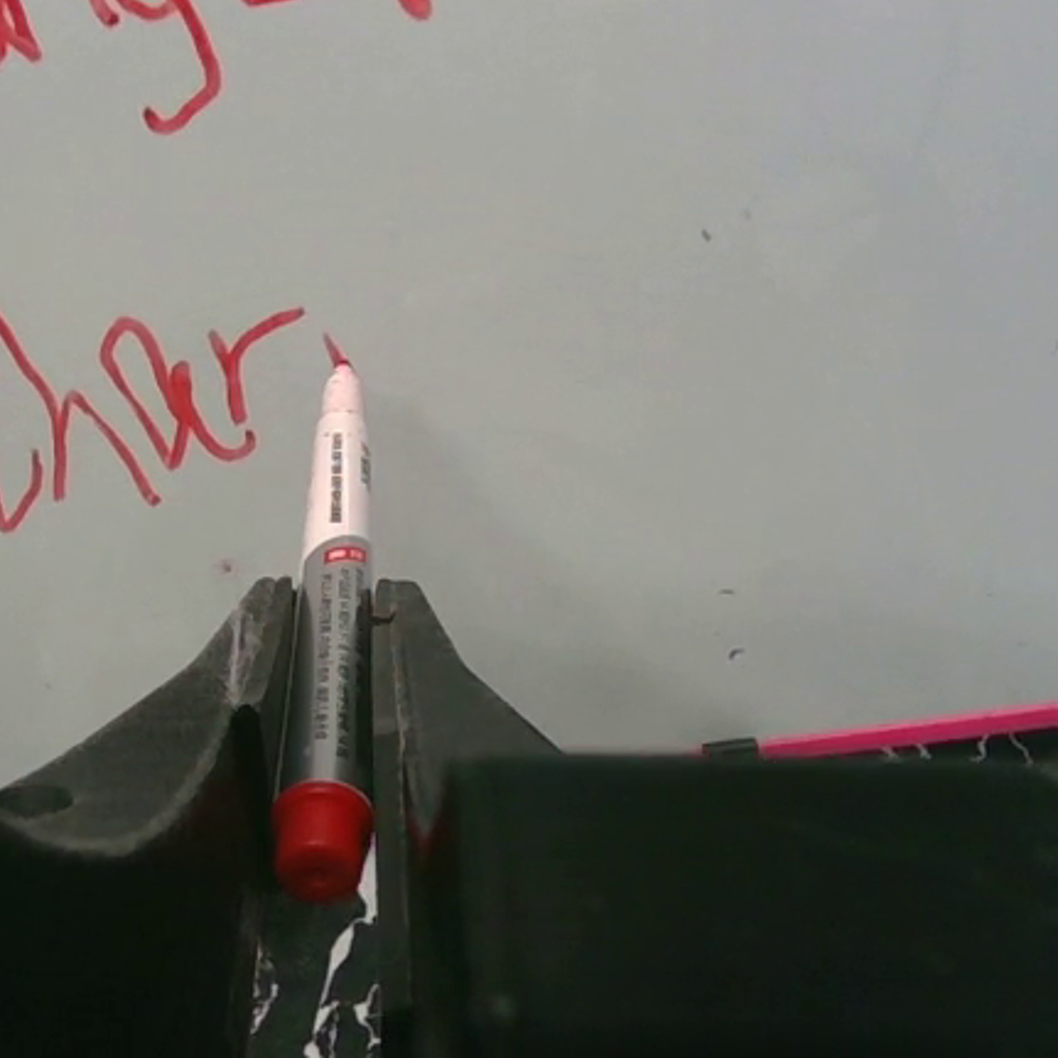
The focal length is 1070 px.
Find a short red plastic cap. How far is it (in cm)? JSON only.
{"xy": [320, 811], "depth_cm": 10.5}
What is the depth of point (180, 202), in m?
0.244
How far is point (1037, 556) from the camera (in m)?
0.232
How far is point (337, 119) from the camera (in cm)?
23.0
